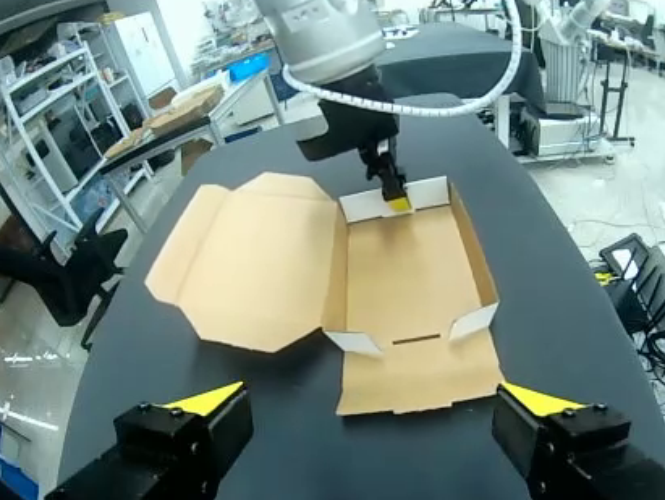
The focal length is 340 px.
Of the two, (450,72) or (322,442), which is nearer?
(322,442)

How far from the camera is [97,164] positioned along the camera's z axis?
2.52 meters

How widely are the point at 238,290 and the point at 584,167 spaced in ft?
6.61

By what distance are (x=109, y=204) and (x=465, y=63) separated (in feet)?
9.94

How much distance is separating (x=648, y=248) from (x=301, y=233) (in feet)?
4.67

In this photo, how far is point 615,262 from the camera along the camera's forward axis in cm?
97.3

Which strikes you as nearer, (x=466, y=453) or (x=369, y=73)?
(x=466, y=453)

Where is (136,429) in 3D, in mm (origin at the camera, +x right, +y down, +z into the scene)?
(-49, 42, 65)

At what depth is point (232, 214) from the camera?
0.39m

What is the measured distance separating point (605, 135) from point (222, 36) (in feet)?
15.23

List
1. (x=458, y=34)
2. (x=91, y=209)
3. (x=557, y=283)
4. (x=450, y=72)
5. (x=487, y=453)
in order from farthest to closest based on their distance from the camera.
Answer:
(x=91, y=209)
(x=458, y=34)
(x=450, y=72)
(x=557, y=283)
(x=487, y=453)

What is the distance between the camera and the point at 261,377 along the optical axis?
0.32 meters

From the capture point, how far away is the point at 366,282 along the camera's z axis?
0.38m

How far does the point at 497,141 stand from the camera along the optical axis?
20.64 inches

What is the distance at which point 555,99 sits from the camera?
153.2 centimetres

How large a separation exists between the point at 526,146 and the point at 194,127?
1.68 metres

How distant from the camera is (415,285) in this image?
35.2 cm

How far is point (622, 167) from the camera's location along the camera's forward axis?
144.6 cm

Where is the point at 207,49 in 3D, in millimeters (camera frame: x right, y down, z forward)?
(-1819, -2824, 3967)

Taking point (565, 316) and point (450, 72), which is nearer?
point (565, 316)

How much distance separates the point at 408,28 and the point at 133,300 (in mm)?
2048

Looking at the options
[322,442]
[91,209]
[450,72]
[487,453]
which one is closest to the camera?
[487,453]

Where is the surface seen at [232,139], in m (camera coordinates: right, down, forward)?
(-0.770, -0.833, 2.412)
